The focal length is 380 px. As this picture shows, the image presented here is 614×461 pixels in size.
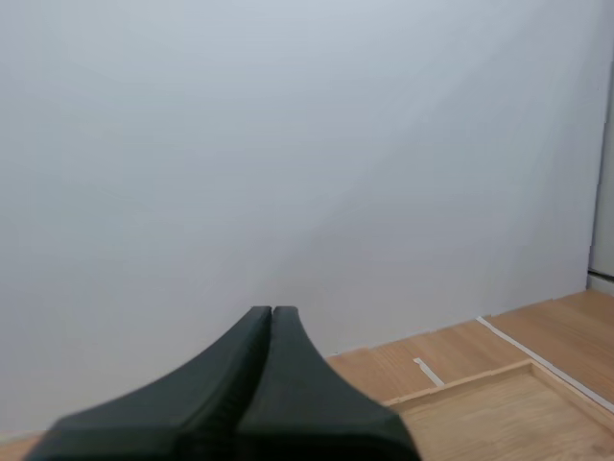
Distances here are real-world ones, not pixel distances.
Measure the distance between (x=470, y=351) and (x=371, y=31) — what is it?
50.0 cm

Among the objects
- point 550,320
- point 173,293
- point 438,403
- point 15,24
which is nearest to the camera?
point 15,24

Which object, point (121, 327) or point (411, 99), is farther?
point (411, 99)

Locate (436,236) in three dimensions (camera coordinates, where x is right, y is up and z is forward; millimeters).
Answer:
(200, -12, 611)

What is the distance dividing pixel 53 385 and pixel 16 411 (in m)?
0.055

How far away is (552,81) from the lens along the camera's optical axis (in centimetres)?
59.8

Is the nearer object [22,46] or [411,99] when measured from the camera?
[22,46]

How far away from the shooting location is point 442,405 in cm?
47.5

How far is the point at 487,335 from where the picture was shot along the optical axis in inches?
24.66

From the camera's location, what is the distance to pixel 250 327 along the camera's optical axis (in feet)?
0.343

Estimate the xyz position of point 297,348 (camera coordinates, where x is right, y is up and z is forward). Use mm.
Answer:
(-4, -29, 92)

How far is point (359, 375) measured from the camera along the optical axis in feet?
1.853

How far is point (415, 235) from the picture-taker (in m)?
0.599

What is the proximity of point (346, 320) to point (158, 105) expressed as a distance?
1.355ft

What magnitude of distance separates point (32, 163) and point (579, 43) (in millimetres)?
806

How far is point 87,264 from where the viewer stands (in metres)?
0.475

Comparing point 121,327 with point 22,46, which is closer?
point 22,46

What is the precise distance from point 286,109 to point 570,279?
0.639m

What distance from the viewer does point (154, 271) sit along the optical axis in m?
0.500

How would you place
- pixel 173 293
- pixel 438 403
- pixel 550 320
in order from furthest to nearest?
pixel 550 320 → pixel 173 293 → pixel 438 403

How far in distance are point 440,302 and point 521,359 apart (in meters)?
0.147

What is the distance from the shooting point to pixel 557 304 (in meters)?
0.695

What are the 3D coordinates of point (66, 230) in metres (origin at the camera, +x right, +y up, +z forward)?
(-0.306, -0.002, 0.458)
